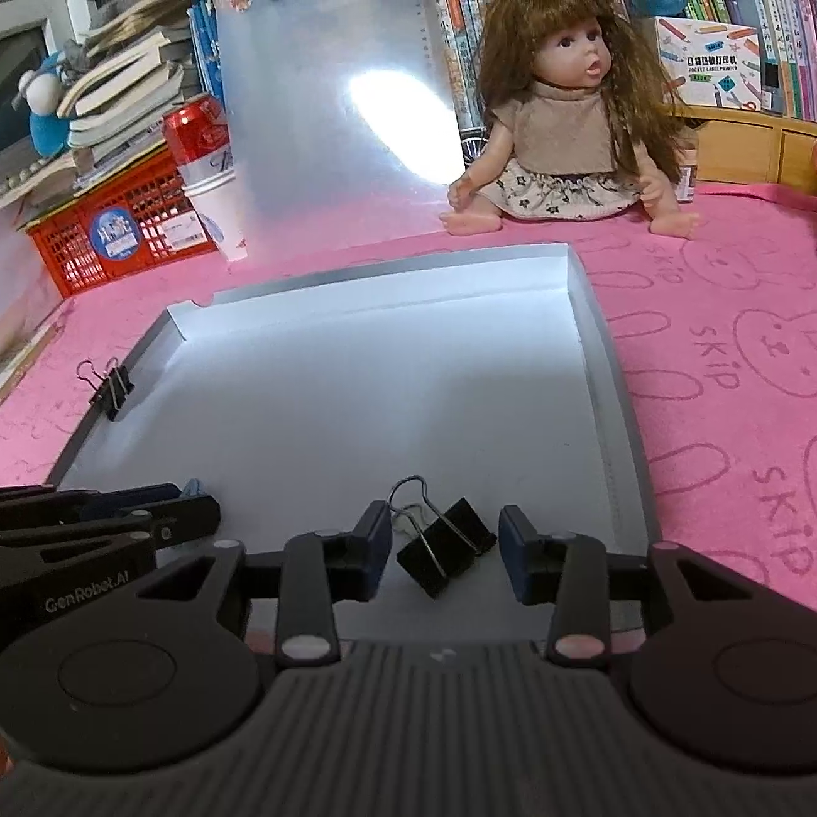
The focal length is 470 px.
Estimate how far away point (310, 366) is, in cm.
27.5
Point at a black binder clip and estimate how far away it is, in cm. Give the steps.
Location: (443, 553)
Endpoints: (396, 558), (462, 498)
Size in the image = sqrt((462 - 396)^2 + (558 - 498)^2) = 89 px
True size: about 3.4 cm
Distance from the camera = focal length * true size / size in the image = 470 * 3.4 / 89 = 18.0 cm
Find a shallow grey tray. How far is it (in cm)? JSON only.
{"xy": [337, 402], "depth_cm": 24.8}
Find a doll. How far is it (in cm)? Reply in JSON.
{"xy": [569, 119], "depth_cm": 33.4}
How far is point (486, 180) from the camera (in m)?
0.39
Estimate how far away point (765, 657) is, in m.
0.05
